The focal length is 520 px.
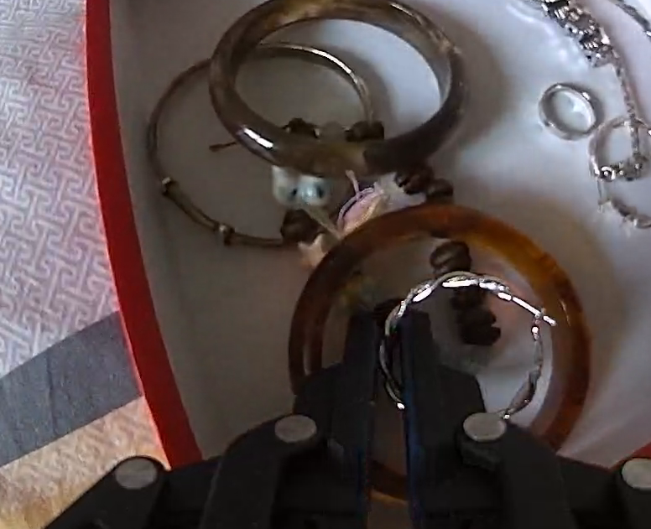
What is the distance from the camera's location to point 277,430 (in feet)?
0.259

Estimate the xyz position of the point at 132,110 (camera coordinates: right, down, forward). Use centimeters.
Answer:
(-5.8, -4.3, 13.9)

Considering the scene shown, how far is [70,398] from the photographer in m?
0.126

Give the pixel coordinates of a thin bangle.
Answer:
[169,166]

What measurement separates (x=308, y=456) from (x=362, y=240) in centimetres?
6.2

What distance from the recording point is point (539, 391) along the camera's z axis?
0.122m

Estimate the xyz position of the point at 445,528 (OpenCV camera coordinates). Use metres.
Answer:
(0.016, 0.039, 0.067)

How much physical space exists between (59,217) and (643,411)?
177mm

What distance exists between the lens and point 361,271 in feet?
0.422

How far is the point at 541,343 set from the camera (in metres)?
0.123

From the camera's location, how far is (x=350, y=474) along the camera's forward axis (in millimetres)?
74

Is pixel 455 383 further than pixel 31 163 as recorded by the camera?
No

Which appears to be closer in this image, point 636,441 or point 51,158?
point 636,441

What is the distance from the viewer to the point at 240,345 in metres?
0.129

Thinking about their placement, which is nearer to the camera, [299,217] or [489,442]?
[489,442]

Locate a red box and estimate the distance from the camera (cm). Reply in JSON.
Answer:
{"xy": [103, 98], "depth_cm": 12.0}

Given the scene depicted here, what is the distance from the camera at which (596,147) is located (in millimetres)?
144

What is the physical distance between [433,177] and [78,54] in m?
0.130

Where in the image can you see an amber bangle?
(556, 290)

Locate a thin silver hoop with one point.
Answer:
(480,290)

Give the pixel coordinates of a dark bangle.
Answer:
(261, 22)

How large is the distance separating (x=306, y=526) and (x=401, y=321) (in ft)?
0.194
